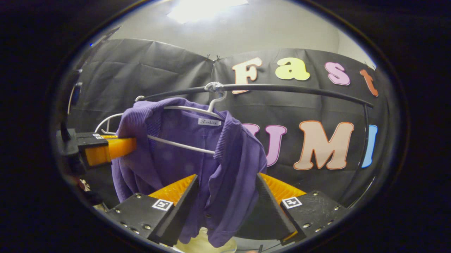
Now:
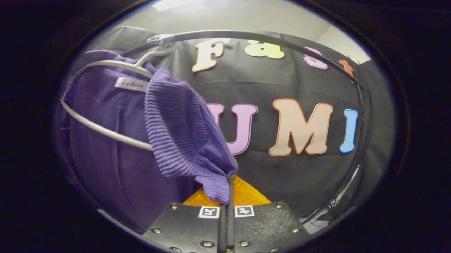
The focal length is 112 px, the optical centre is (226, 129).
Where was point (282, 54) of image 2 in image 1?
[308, 75]
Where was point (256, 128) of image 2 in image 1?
[285, 145]
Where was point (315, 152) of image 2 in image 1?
[334, 167]
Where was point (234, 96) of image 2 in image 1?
[268, 118]
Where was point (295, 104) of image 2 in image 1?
[318, 125]
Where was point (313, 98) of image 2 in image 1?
[336, 117]
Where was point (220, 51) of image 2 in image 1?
[254, 74]
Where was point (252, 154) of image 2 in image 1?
[280, 167]
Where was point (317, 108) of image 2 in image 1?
[339, 127]
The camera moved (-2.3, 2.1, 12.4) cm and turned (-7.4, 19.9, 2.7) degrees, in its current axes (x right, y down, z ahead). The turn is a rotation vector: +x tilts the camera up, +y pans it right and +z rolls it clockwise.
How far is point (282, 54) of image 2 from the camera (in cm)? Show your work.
Match in image 1: (308, 75)
Lens distortion: too large to triangulate
Depth by eye ≈ 46.6 cm
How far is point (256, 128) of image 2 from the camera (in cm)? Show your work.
Match in image 1: (285, 145)
Lens distortion: too large to triangulate
Depth by eye ≈ 51.7 cm
